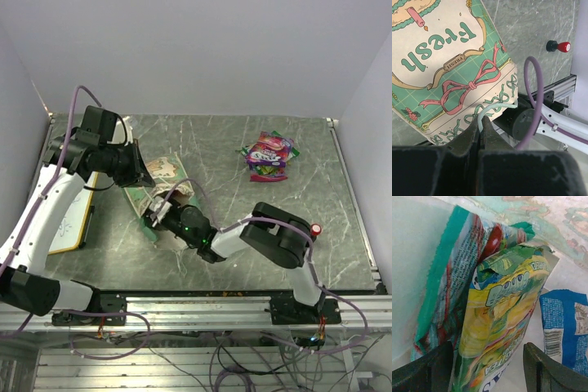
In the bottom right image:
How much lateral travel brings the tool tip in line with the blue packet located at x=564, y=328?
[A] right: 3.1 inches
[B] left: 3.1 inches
[A] right: 3.1 inches

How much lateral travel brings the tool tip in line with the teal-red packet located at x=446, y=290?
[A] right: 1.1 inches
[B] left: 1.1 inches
[B] left: 1.1 inches

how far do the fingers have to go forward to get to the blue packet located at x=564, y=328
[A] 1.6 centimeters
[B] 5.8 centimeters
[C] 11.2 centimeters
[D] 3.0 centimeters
[B] 5.8 centimeters

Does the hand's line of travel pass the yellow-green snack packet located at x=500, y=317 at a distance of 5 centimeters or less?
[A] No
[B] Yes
[B] Yes

